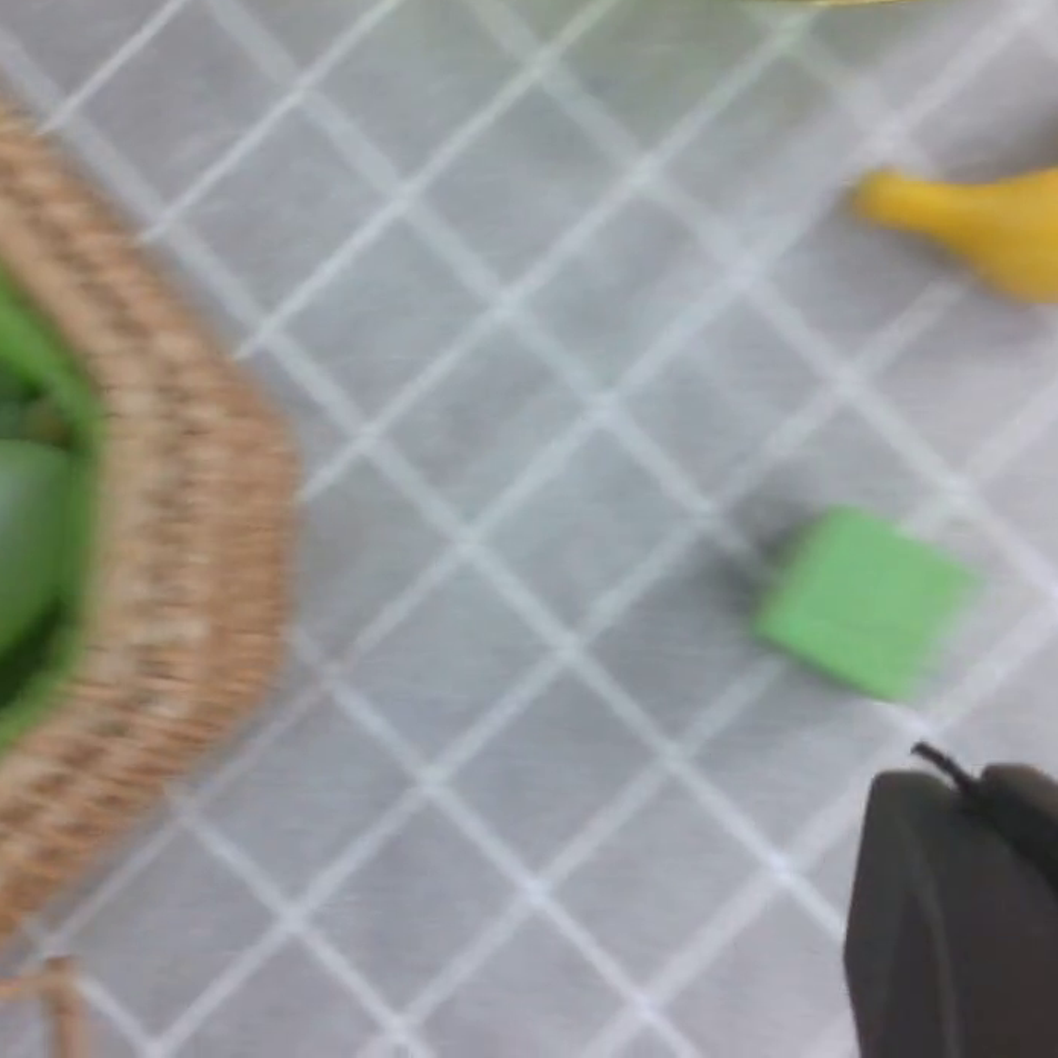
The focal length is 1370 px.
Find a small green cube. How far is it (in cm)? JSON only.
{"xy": [868, 599], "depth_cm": 31.2}
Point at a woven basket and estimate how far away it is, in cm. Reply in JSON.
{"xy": [198, 466], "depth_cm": 22.8}
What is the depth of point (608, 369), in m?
0.357
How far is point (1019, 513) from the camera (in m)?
0.352
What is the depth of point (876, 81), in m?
0.361
